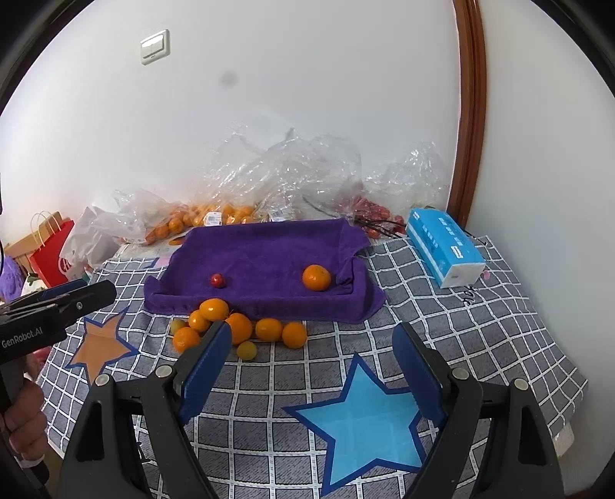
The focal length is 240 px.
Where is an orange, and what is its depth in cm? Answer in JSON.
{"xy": [317, 278], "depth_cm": 34.6}
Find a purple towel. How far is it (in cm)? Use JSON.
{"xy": [261, 260], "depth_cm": 42.4}
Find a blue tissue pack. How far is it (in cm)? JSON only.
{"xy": [449, 253], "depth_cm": 32.4}
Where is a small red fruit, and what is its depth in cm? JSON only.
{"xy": [216, 279], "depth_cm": 36.3}
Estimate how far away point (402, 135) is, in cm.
50.1
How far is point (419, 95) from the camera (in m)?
0.432
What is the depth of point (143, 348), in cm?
27.0
